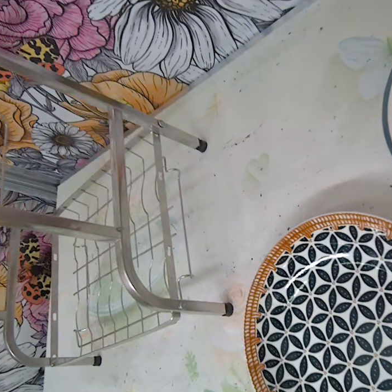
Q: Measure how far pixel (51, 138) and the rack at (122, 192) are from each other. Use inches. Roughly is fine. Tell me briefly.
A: Roughly 18 in in a straight line.
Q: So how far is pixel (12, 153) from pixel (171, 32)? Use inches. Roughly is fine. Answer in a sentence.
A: I get 19 in.
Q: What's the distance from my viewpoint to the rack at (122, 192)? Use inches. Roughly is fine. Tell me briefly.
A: Depth: 16 in.
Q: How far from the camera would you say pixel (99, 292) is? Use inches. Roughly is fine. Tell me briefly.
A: Depth: 27 in.
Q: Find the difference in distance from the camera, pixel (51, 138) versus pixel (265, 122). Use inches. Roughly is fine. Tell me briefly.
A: About 13 in further away.
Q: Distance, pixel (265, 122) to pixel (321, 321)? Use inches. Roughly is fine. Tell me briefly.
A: Around 10 in.
